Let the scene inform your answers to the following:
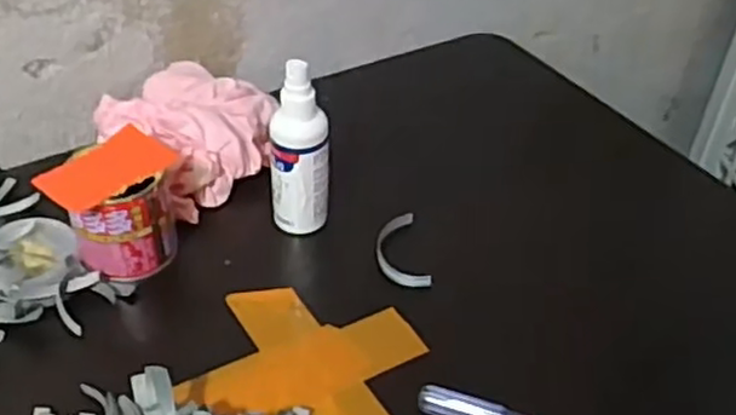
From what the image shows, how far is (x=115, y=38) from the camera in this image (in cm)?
60.7

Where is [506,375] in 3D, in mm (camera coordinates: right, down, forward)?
(135, 164, 766)

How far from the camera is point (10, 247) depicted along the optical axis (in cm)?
52.3

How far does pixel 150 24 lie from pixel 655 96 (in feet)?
2.405

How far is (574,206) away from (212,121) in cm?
35.6

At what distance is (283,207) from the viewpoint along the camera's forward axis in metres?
0.553

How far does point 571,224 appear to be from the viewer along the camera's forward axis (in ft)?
2.459

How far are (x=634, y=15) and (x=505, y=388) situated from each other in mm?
483

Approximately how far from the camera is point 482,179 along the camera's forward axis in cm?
77.8

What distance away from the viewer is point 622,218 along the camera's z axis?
72.0 cm

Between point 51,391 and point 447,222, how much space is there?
0.420 meters

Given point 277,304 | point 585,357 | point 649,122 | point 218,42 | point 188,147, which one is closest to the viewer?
point 277,304

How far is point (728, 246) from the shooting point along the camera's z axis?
2.127 ft

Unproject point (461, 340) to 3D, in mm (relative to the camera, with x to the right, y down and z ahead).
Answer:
(93, 132, 783)

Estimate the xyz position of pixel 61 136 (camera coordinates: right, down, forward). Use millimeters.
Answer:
(-244, -57, 625)

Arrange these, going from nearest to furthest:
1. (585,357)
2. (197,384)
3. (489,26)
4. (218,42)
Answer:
(197,384)
(218,42)
(585,357)
(489,26)

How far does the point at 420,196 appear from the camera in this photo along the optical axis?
791mm

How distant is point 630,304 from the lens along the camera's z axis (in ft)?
2.345

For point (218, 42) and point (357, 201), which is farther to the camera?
point (357, 201)

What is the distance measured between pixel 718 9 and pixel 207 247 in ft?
2.495

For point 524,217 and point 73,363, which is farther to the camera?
point 524,217

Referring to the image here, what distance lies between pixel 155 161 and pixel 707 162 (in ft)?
2.497

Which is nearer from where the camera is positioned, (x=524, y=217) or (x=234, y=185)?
(x=234, y=185)
